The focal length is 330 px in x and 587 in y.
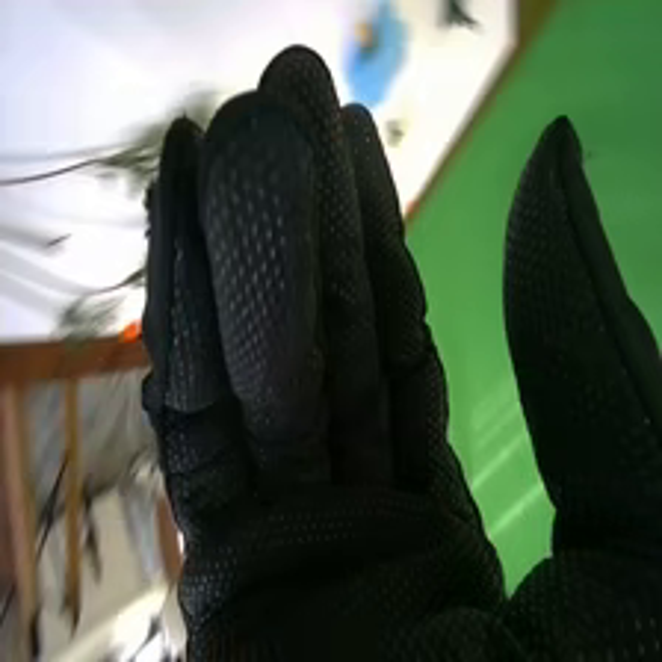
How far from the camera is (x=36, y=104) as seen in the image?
0.139 meters

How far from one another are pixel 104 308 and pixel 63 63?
0.097 meters

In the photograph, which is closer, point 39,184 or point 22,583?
point 39,184

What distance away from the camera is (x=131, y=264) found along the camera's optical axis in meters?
0.207

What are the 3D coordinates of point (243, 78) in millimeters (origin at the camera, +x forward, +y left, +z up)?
(192, 52, 82)

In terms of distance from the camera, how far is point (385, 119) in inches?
11.81

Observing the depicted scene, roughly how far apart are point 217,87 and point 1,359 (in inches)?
5.87

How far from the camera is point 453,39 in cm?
30.0

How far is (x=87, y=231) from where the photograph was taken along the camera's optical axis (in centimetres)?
17.8

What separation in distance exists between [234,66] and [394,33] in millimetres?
127

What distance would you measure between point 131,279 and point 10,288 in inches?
2.21

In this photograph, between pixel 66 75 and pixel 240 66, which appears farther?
pixel 240 66

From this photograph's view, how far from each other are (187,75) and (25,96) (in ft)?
0.214

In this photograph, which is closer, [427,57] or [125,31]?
[125,31]

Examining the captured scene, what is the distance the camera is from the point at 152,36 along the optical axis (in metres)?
0.154

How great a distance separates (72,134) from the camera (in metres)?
0.152

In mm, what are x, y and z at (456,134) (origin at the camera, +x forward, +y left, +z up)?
(418, -153, 137)

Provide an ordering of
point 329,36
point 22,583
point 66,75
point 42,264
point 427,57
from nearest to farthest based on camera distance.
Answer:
1. point 66,75
2. point 42,264
3. point 329,36
4. point 427,57
5. point 22,583

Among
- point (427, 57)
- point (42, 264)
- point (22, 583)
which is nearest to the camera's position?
point (42, 264)

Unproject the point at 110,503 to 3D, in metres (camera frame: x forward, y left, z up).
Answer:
(2.077, 1.402, -0.618)

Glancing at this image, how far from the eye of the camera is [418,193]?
439 millimetres

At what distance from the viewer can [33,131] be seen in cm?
14.3

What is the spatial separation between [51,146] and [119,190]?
0.104 feet
